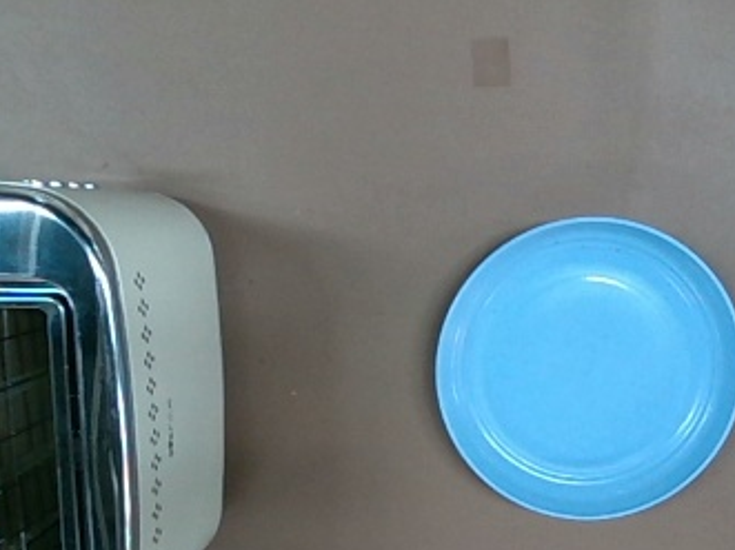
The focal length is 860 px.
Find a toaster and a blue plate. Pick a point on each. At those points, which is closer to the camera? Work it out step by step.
Toaster: at (63, 296), depth ~ 38.7 cm
Blue plate: at (589, 362), depth ~ 57.1 cm
Compare the depths: 38.7 < 57.1
Answer: toaster
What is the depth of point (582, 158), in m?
0.552
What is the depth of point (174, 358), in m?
0.465
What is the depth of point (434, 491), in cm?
59.3
